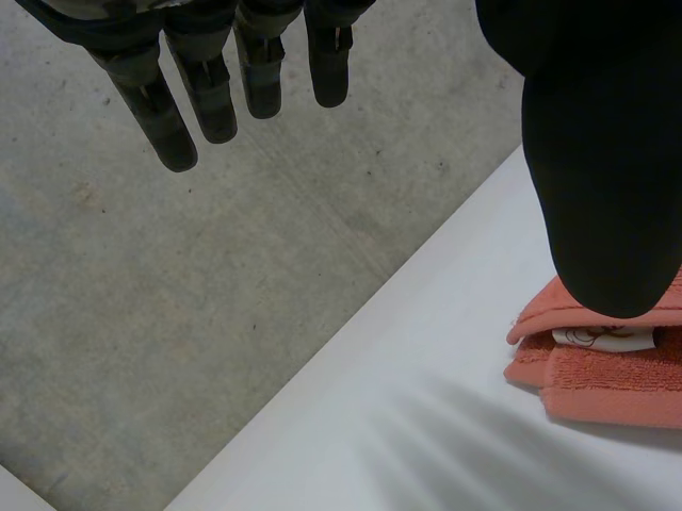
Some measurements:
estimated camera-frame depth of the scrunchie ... Scrunchie not found.
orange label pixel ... No orange label visible.
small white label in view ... Yes.
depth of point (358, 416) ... 15 inches.
